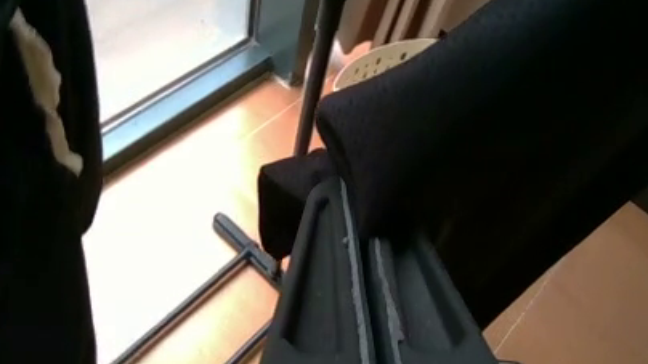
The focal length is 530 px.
<question>Compute the depth of point <132, 281> in camera coordinates.</question>
<answer>1.14 metres</answer>
<question>Depth of point <130, 207> from the viewer?</question>
<answer>1.24 metres</answer>
<question>I want to know how far point <188, 231> is from point <137, 286>.</question>
<answer>0.18 metres</answer>
<question>Estimate the distance from the camera to point <122, 169>.</question>
<answer>1.29 metres</answer>
<question>Work out how far point <252, 281> is from the camera's viewpoint.</question>
<answer>1.20 metres</answer>
<question>How far away from the viewer does point <578, 343> sit?</question>
<answer>1.25 metres</answer>
<question>Say the depth of point <188, 231>.</question>
<answer>1.23 metres</answer>
<question>At what distance from the camera does point <137, 286> appear?</question>
<answer>1.14 metres</answer>
